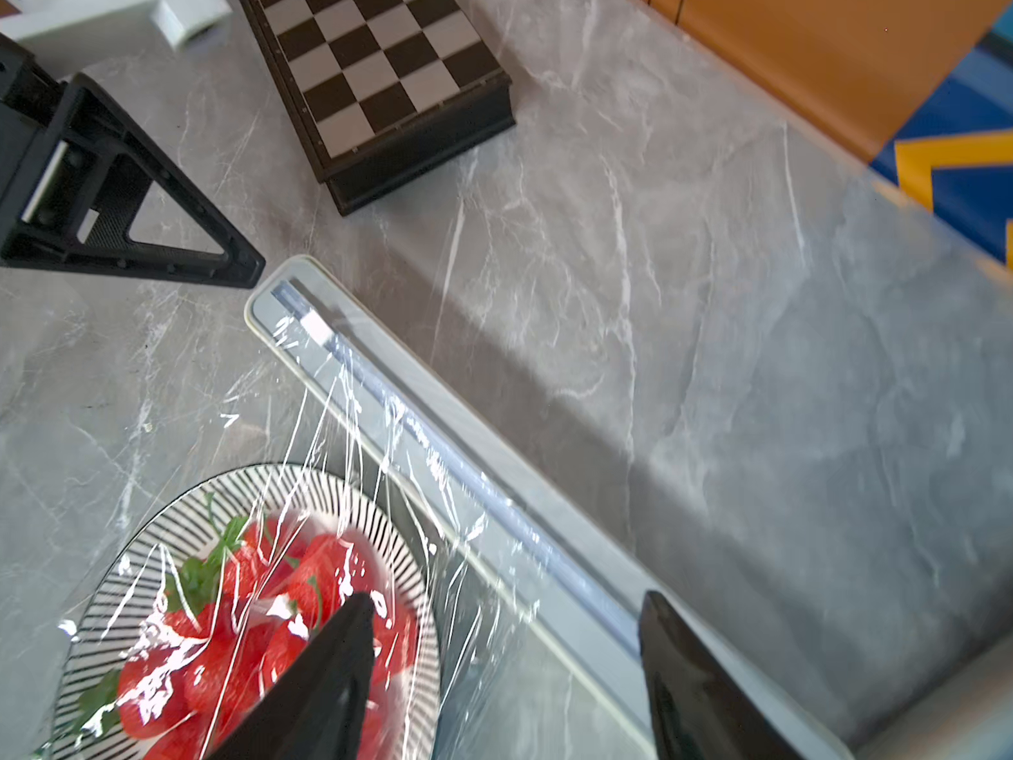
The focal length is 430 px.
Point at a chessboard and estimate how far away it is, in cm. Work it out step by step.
Position in the image: (390, 78)
Edge pixels: (286, 105), (470, 23)
Size in the image = sqrt((470 - 286)^2 + (105 - 23)^2) = 201 px
Real size ≈ 15.8 cm
Distance = focal length * real size / size in the image = 430 * 15.8 / 201 = 33.8 cm
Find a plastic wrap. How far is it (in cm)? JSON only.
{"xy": [377, 513], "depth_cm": 24.5}
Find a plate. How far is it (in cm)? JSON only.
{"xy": [176, 536], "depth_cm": 24.9}
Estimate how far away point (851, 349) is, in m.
0.276
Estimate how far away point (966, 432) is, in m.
0.255
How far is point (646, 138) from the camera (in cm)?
34.2
